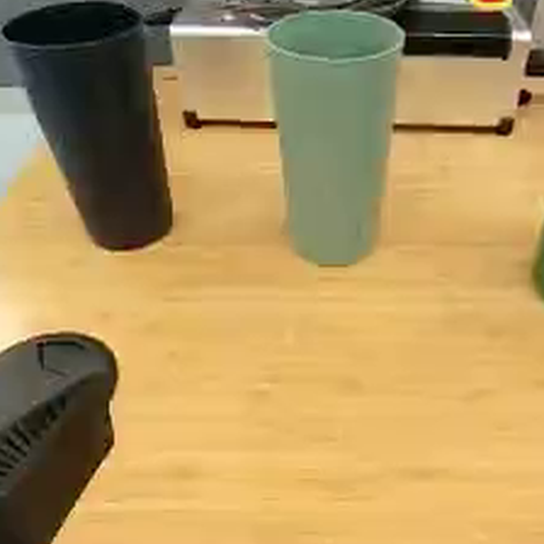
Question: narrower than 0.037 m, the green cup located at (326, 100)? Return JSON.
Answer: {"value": false}

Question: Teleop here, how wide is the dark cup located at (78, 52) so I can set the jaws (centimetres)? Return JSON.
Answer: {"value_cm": 7.5}

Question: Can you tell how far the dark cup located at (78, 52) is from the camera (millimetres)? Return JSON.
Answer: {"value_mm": 350}

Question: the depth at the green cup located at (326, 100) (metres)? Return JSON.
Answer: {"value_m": 0.353}

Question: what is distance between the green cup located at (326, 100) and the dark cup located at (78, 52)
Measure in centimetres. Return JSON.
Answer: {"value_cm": 15.3}

